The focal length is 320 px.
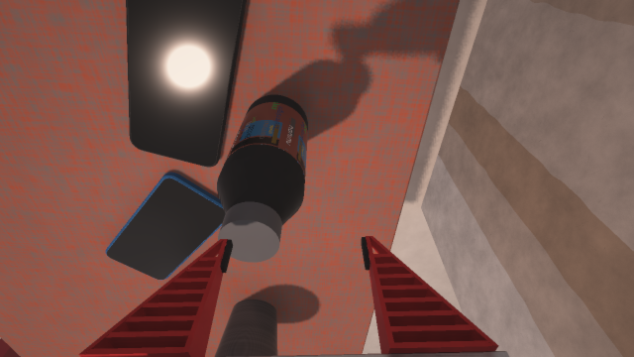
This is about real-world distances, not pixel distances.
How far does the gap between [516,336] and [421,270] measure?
0.765 m

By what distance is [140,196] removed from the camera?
11.94 inches

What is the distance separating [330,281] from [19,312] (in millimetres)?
417

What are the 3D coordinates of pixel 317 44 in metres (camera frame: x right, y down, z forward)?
(0.000, -0.094, 0.222)

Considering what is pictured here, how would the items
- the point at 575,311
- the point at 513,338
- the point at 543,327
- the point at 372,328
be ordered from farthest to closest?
the point at 372,328, the point at 513,338, the point at 543,327, the point at 575,311

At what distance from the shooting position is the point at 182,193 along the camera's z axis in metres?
0.290

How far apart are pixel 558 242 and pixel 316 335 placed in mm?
421

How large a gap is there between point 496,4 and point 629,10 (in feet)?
1.168

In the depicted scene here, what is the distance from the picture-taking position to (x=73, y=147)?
0.271 metres

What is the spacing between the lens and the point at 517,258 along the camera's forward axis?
619 mm

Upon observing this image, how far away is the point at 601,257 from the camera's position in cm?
44.4

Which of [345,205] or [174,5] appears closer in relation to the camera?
[174,5]

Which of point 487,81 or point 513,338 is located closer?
point 513,338

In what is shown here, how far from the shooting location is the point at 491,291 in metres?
0.700

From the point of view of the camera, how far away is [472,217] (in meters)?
0.797

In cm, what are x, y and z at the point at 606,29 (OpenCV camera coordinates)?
(41.2, -21.2, 45.1)

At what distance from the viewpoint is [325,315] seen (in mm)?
422
